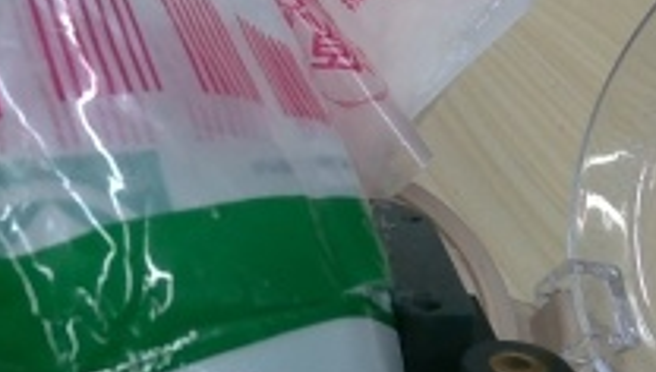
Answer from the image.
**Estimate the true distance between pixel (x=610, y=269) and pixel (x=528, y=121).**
~7.4 inches

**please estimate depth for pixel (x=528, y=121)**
11.8 inches or so.

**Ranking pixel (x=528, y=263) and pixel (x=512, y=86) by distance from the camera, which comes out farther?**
Pixel (x=512, y=86) is the farther one.

